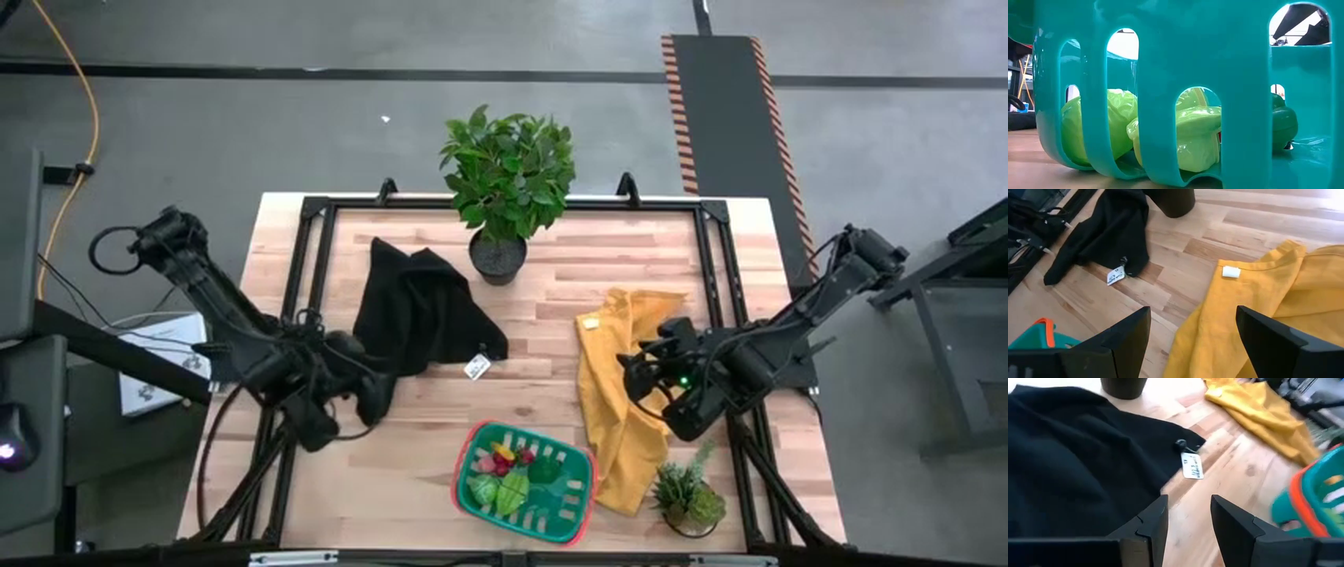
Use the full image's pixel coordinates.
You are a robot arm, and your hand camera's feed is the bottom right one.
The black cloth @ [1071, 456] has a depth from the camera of 8 inches.
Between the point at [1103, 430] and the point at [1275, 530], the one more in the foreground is the point at [1275, 530].
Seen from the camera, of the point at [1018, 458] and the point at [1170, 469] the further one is the point at [1170, 469].
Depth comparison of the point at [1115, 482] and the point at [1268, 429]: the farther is the point at [1268, 429].
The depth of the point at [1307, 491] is 8 inches.
